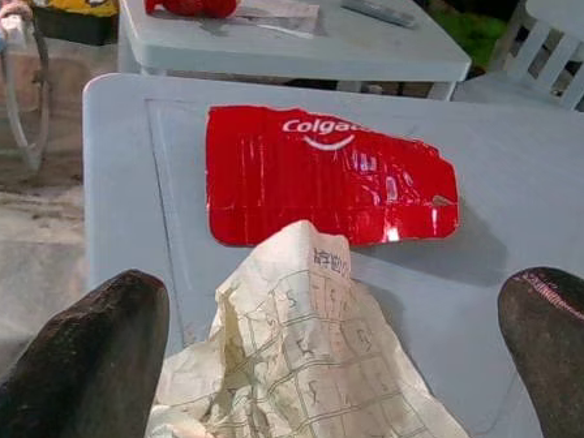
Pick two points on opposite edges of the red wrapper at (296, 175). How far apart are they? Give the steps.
Real size: about 10.9 cm
Opposite edges: (207, 175), (454, 175)
Size in pixels = 454 - 207 = 247 px
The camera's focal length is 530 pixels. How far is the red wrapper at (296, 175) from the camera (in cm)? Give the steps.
Depth = focal length * real size / size in pixels = 530 * 10.9 / 247 = 23.4 cm
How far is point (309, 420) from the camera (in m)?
0.155
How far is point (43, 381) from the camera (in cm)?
6.3
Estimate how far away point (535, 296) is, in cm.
9.0
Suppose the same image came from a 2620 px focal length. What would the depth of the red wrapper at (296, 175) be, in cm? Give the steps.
Depth = focal length * real size / size in pixels = 2620 * 10.9 / 247 = 115.6 cm
